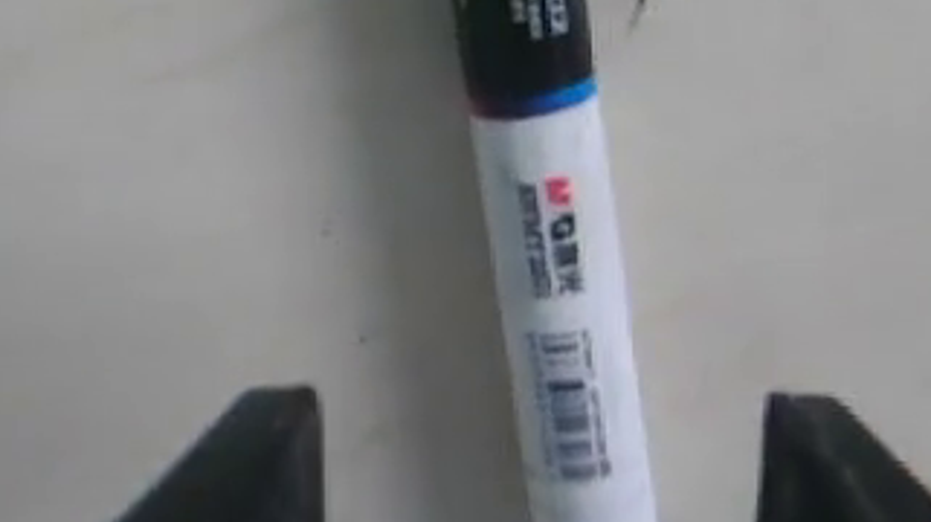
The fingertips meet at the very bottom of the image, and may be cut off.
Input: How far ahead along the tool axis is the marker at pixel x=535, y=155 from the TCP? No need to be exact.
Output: Around 4 cm forward.
